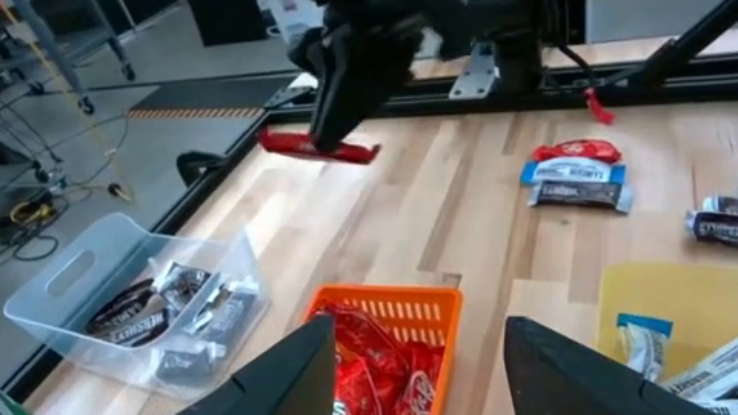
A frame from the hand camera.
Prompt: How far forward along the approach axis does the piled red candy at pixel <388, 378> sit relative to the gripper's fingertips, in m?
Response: 0.199 m from the fingertips.

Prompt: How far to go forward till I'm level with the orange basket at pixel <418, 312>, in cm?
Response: The orange basket at pixel <418, 312>: 23.1 cm.

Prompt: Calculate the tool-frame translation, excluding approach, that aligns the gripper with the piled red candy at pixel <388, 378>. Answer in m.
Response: Go 0.003 m to the left and 0.147 m down.

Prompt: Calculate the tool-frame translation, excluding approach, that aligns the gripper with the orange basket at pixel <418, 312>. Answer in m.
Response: In gripper coordinates, pointing the fingers straight at the orange basket at pixel <418, 312> calls for a shift of 0.020 m to the right and 0.112 m down.

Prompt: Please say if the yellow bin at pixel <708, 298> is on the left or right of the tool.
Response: Right, that's it.

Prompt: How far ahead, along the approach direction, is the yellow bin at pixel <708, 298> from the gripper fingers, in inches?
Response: About 7.4 in.

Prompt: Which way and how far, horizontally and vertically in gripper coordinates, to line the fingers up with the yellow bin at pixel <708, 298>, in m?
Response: Aligning the claw with the yellow bin at pixel <708, 298> in the end effector's frame takes 0.198 m to the right and 0.080 m down.

